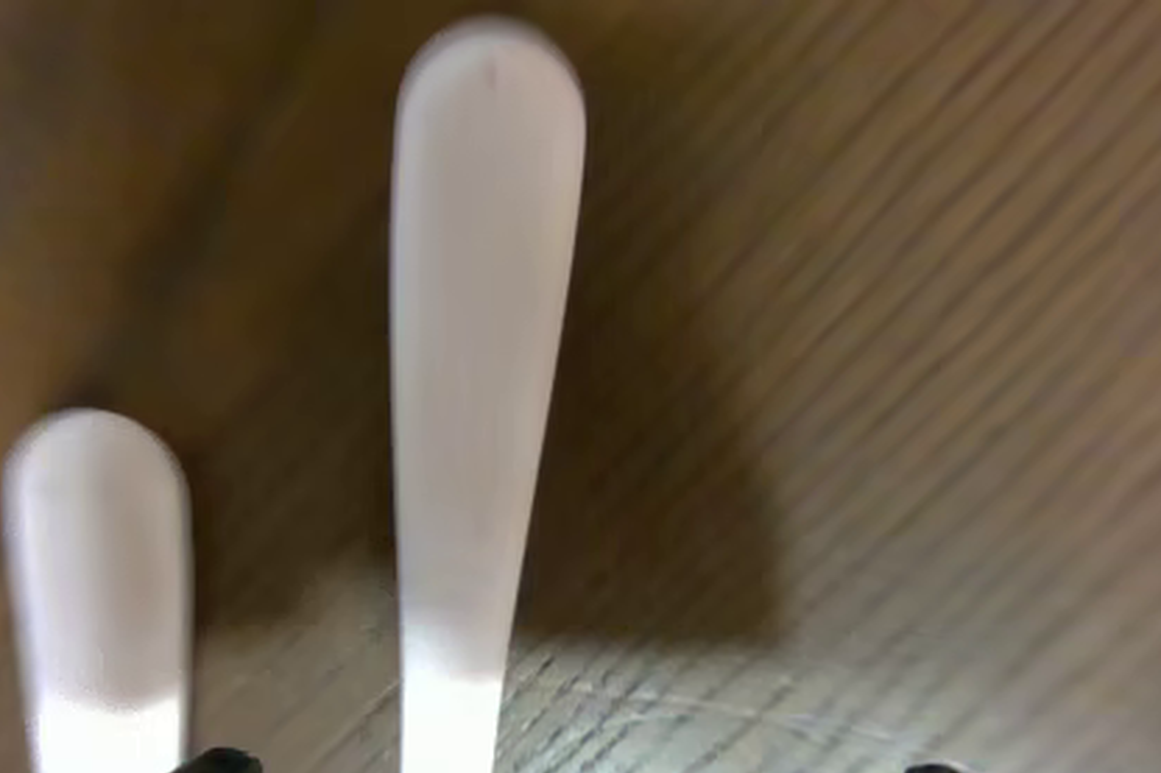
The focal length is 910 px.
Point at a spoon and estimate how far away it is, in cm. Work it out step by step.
Location: (90, 484)
Edges: (19, 630), (189, 619)
Size in pixels = √((189 − 19)² + (630 − 619)²) = 170 px
Real size ≈ 2.4 cm
Distance from the camera = focal length × real size / size in pixels = 910 × 2.4 / 170 = 12.8 cm
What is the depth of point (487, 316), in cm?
11.1
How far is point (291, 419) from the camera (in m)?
0.118
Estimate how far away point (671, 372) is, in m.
0.116
